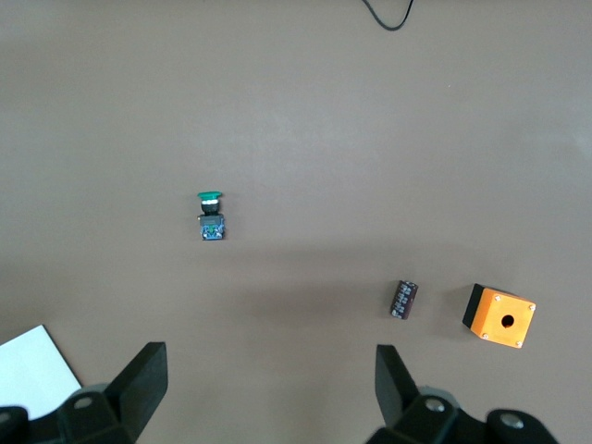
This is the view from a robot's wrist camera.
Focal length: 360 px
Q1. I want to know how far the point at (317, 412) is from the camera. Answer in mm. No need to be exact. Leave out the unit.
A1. 652

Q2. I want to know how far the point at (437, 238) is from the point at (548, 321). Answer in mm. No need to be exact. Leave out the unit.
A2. 259

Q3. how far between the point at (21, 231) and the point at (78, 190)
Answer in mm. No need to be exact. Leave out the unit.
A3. 124

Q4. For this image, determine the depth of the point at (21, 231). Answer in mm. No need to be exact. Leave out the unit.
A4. 610

